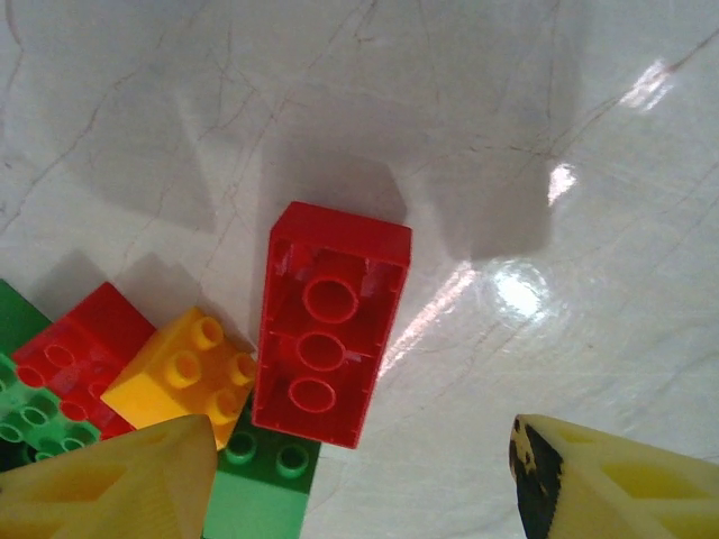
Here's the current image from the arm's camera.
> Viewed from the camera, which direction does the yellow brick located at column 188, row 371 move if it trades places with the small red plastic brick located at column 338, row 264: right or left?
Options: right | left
right
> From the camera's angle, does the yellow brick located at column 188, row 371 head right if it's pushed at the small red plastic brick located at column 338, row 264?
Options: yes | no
yes
